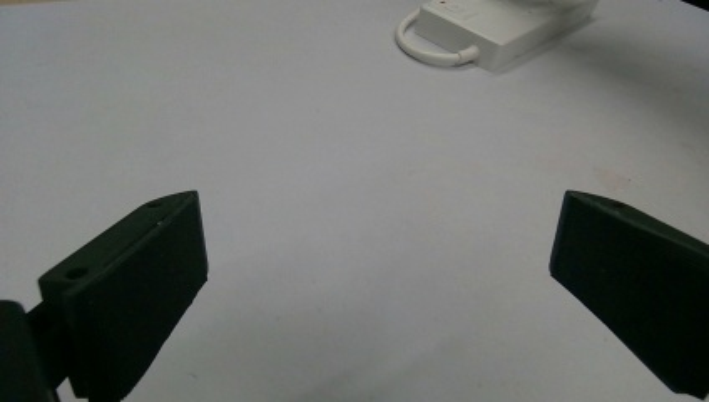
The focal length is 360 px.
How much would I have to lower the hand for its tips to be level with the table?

6.2 centimeters

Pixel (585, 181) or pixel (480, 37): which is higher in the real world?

pixel (480, 37)

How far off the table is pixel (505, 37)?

2.3 centimeters

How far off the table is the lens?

14.7 centimeters

